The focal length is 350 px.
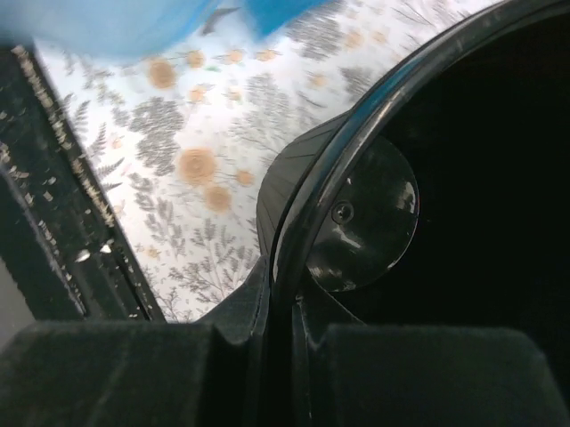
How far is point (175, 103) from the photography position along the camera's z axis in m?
0.383

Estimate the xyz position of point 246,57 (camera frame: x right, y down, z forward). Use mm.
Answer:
(-42, -174, 378)

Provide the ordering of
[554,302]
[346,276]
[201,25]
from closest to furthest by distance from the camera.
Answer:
[554,302] < [346,276] < [201,25]

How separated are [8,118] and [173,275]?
254 millimetres

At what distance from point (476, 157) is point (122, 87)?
0.356 meters

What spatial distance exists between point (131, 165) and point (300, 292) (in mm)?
349

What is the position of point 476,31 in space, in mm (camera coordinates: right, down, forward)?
(49, -48, 89)

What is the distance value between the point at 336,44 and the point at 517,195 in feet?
0.841

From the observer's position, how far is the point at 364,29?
37.6 cm

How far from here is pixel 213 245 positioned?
0.401 meters

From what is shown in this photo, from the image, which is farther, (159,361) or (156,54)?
(156,54)

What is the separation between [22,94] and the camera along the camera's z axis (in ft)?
1.268

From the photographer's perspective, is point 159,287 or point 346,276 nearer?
point 346,276

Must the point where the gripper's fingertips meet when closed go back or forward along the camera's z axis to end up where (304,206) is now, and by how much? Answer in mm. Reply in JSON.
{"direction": "back", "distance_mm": 53}

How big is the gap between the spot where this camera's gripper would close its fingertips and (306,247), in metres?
0.053

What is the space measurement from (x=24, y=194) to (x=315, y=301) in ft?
1.418

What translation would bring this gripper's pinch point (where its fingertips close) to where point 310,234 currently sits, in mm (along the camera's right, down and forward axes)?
(8, -14, -52)

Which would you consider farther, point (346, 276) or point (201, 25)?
point (201, 25)

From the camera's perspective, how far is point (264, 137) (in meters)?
0.388

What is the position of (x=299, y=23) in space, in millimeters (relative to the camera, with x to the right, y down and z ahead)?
(16, -210, 375)

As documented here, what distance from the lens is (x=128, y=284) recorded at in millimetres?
409

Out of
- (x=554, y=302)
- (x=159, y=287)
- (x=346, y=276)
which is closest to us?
(x=554, y=302)

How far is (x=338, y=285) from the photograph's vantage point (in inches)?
10.14

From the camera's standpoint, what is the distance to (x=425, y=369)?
31 millimetres

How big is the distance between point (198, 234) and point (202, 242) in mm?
10

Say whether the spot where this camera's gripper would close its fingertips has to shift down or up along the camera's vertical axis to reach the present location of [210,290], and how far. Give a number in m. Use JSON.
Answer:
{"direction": "down", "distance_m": 0.066}

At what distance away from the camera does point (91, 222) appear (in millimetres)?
402
